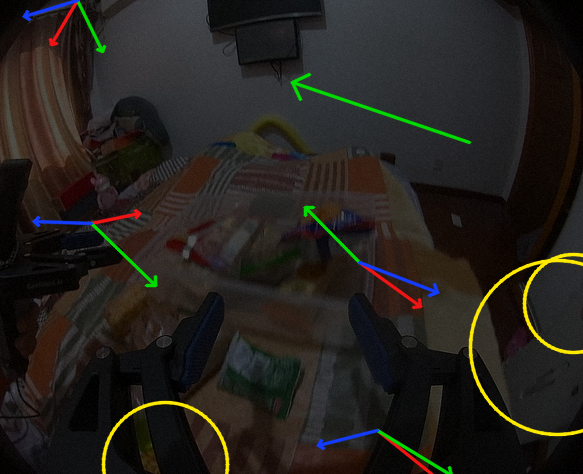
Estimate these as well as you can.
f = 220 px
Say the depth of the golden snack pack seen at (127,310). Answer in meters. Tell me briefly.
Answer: It's about 0.215 meters away.
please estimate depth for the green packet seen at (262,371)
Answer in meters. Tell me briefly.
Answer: About 0.153 meters.
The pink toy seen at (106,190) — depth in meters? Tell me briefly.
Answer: About 0.858 meters.
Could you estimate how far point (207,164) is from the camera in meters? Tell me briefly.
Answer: Looks like 0.704 meters.
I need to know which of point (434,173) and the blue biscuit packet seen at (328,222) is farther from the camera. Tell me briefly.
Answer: It's point (434,173).
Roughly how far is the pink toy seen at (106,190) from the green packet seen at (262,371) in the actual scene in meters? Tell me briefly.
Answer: Looks like 1.196 meters.
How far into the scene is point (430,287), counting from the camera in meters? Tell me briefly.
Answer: Close to 0.206 meters.
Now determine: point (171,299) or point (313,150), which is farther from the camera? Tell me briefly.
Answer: I'd go with point (313,150).
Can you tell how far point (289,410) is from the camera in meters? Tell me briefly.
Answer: I'd say 0.146 meters.
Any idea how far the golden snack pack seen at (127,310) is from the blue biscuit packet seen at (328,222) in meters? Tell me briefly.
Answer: Looks like 0.248 meters.
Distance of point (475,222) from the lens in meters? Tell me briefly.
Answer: Point (475,222) sits about 1.194 meters away.
